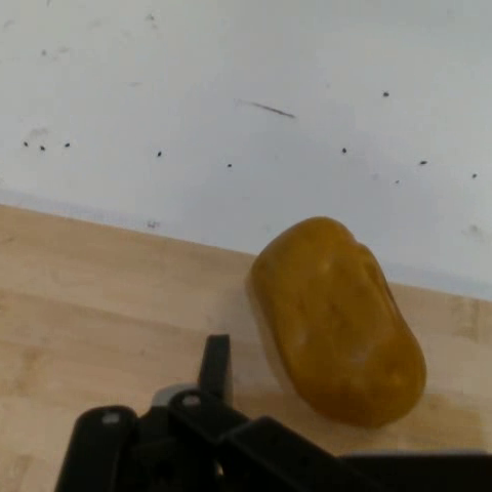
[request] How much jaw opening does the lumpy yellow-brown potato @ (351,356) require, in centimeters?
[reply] 5.2 cm
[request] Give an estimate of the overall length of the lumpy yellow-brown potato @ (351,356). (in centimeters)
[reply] 9.1 cm
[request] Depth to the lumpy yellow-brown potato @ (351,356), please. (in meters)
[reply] 0.247 m
